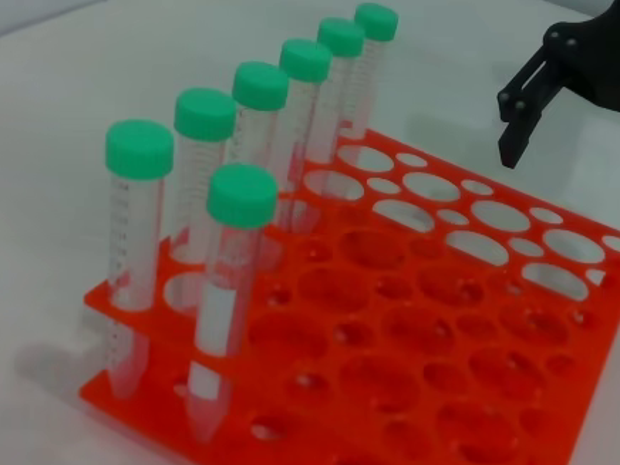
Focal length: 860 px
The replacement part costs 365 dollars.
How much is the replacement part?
365 dollars
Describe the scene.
A red rack with round holes sits on a pale surface, holding several clear tubes with green caps on its left side. Most of the rack's other holes are empty. Part of a black gripper shows at the upper right.
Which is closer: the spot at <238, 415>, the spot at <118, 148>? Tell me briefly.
the spot at <118, 148>
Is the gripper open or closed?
Can't tell; only one finger is clearly visible
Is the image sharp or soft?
Slightly soft and blurry
